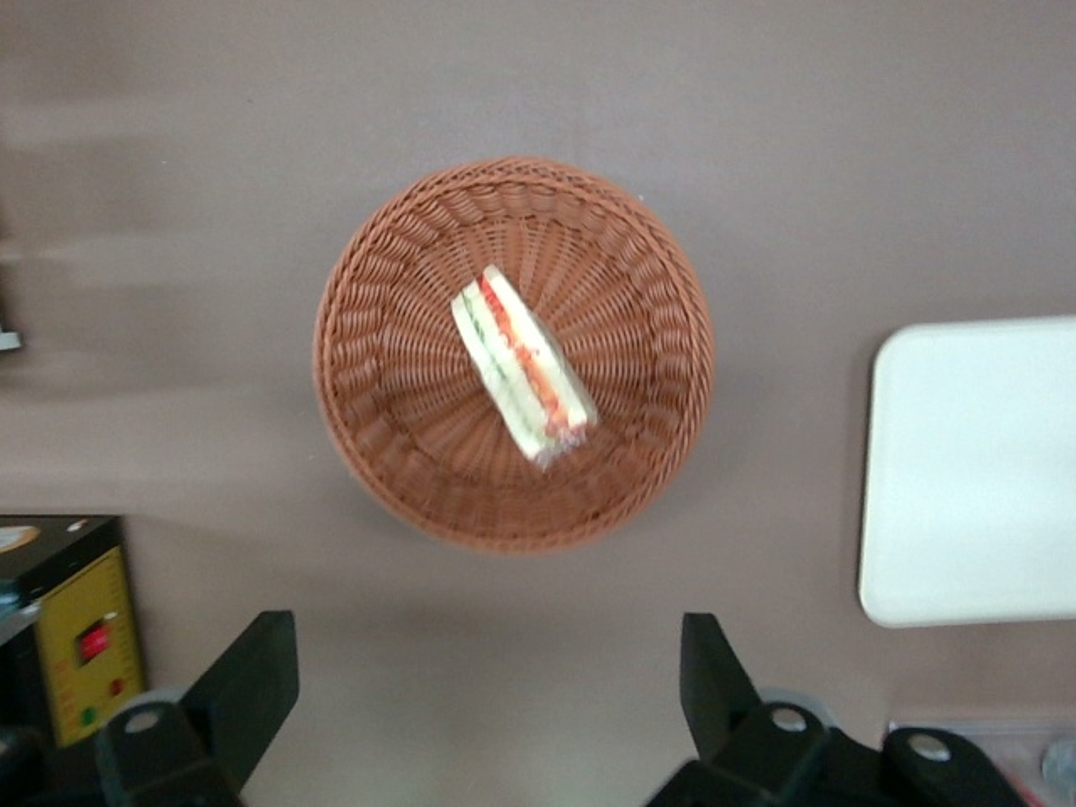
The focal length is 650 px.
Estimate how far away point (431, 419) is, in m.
0.534
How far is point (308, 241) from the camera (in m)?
0.511
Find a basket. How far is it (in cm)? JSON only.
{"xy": [389, 456], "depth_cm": 52.3}
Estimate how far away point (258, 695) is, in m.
0.128
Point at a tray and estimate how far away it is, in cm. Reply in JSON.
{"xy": [975, 473], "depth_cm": 55.7}
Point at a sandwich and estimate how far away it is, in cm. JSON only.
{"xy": [523, 367], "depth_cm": 43.9}
